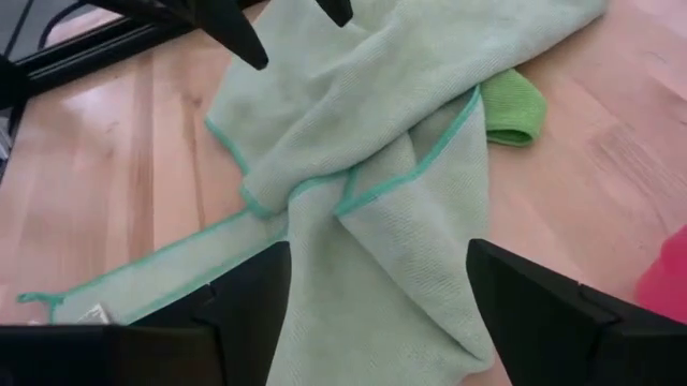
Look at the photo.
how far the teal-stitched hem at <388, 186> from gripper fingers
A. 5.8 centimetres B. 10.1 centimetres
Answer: B
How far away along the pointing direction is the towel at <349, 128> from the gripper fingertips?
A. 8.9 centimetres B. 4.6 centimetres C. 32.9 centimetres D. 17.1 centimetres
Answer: D
